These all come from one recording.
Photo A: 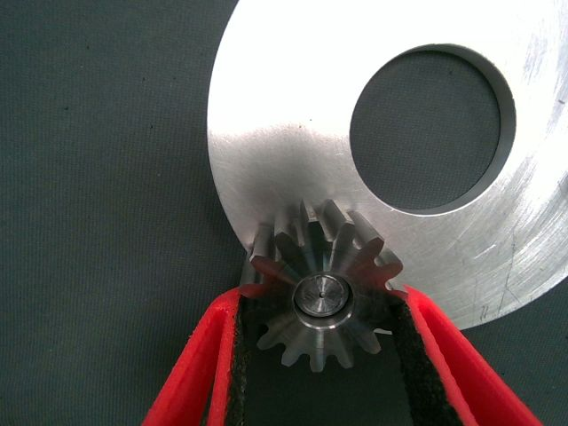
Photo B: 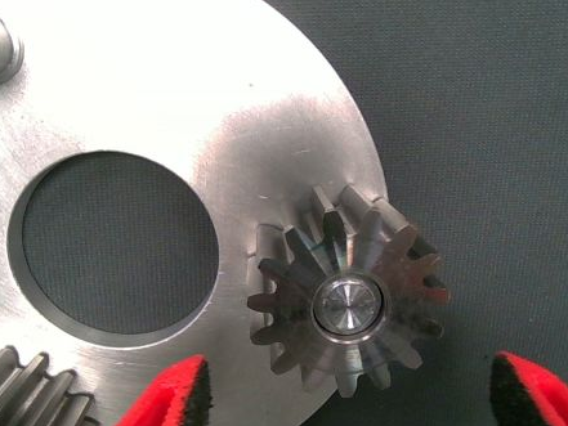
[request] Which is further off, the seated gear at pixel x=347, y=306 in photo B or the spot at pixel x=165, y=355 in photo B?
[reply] The spot at pixel x=165, y=355 in photo B.
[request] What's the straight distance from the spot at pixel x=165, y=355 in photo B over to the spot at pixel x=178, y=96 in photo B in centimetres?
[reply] 6.3 cm.
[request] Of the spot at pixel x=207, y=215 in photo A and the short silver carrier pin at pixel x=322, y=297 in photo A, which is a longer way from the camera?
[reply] The spot at pixel x=207, y=215 in photo A.
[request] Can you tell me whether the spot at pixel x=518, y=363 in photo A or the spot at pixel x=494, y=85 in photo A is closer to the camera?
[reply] The spot at pixel x=494, y=85 in photo A.
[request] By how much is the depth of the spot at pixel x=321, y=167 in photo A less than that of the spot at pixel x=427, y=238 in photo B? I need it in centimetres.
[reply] 2.7 cm.
